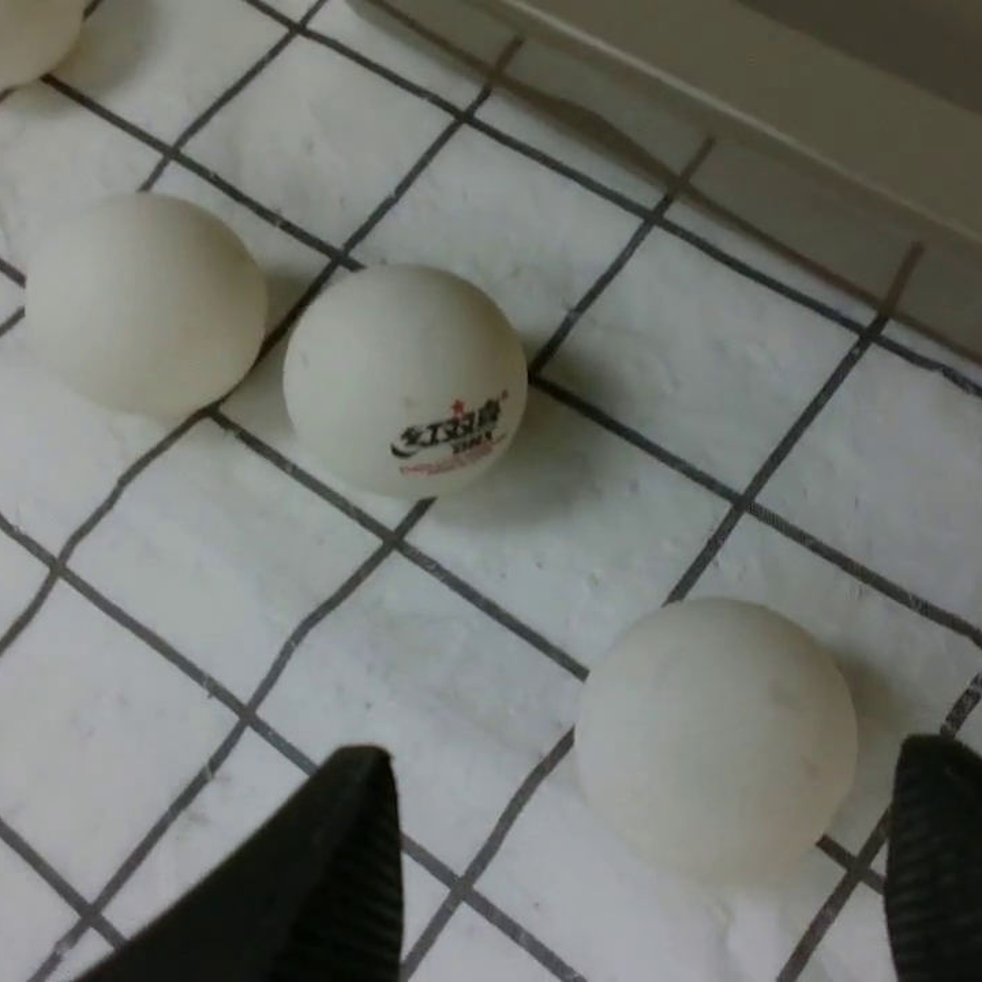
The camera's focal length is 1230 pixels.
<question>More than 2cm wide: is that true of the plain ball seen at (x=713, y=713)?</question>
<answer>yes</answer>
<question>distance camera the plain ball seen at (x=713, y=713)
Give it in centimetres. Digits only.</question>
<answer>16.4</answer>
